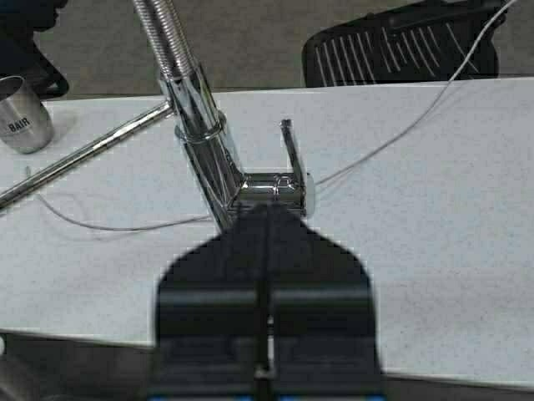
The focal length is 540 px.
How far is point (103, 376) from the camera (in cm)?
62.8
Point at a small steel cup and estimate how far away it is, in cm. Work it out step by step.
Location: (27, 129)
Edges: (27, 83), (27, 153)
Size in pixels = 153 − 83 = 70 px
Actual size ≈ 10.7 cm
Depth = focal length × actual size / size in pixels = 540 × 10.7 / 70 = 82.5 cm
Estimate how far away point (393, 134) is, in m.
0.71
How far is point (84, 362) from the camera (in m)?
0.62
